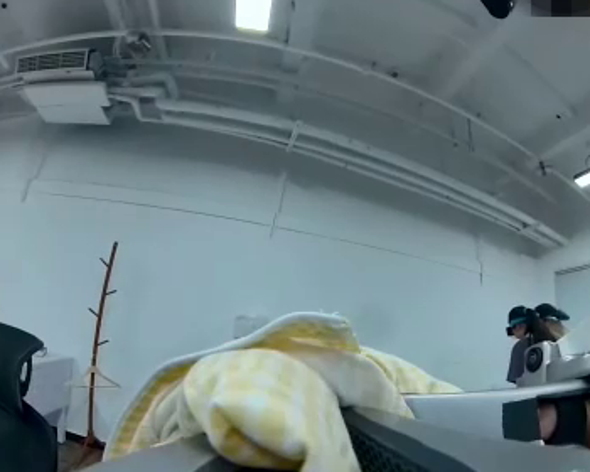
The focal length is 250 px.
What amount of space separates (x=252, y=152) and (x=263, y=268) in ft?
3.765

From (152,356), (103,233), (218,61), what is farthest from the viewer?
(218,61)

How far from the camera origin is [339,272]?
2180 millimetres

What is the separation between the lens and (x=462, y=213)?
9.012ft

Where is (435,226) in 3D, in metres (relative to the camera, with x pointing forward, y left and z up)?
(2.572, -1.537, 0.143)

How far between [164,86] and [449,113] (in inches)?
108.25

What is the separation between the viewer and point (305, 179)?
245.3 cm

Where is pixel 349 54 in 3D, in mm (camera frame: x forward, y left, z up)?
(2191, -474, 1733)

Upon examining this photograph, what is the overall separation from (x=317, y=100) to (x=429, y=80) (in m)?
1.151

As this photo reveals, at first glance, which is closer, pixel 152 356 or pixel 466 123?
pixel 152 356

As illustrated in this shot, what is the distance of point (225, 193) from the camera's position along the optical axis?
2.261 m

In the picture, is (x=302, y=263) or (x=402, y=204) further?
(x=402, y=204)

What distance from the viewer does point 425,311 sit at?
2.189 m

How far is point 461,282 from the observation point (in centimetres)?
237.6

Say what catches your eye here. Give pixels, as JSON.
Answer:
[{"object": "cloth", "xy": [287, 420]}]

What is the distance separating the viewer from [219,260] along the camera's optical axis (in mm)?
2042

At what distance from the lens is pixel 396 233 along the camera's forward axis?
2.432 m

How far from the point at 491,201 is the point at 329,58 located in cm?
197.5
